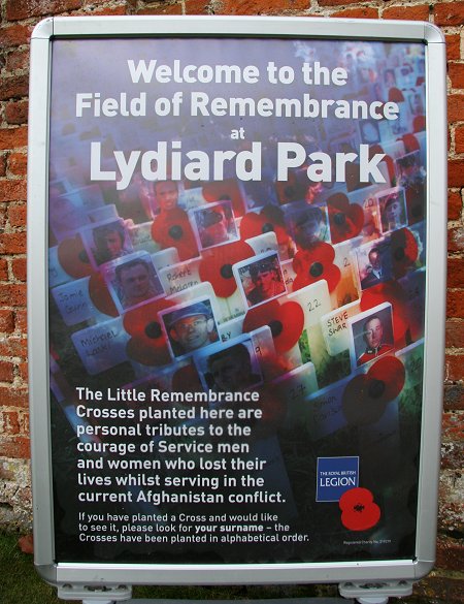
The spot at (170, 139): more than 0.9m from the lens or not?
yep
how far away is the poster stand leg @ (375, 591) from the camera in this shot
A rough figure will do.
~1.8m
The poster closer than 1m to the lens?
nope
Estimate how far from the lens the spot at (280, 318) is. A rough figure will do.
~1.7m
